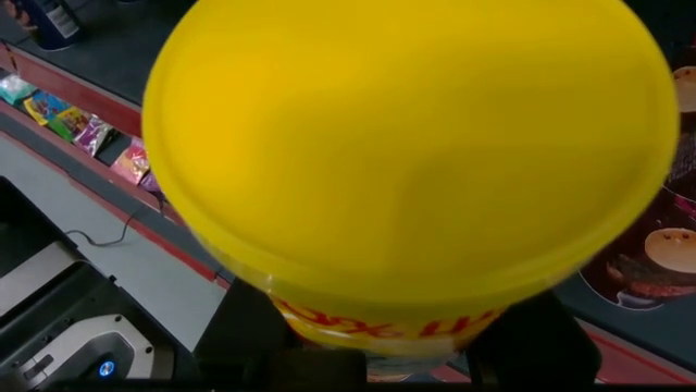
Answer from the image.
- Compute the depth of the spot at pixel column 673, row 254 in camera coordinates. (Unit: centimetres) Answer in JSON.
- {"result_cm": 19.3}
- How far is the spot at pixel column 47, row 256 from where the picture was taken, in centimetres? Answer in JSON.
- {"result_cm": 45.4}
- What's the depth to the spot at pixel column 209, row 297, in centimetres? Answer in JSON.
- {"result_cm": 123.3}
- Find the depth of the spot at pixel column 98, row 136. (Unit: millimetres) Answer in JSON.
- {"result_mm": 978}
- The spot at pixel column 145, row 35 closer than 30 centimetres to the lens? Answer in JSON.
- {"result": false}
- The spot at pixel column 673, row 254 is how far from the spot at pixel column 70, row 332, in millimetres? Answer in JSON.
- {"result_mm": 563}
